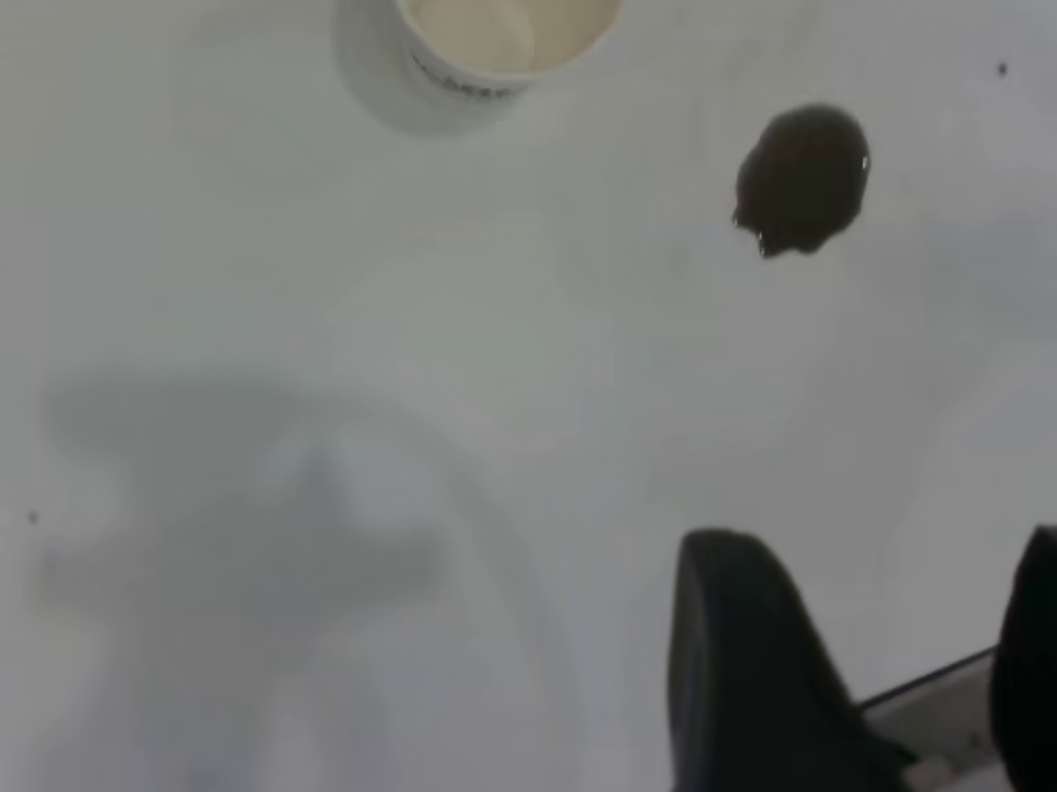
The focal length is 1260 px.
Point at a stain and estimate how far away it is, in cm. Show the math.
Location: (802, 180)
Endpoints: (751, 231), (858, 125)
Size in pixels = sqrt((858 - 751)^2 + (231 - 125)^2) = 151 px
Actual size ≈ 6.9 cm
Depth = focal length * actual size / size in pixels = 1260 * 6.9 / 151 = 57.6 cm
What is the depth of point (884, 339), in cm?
57.3
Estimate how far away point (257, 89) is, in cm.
55.5
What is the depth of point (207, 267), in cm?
55.0
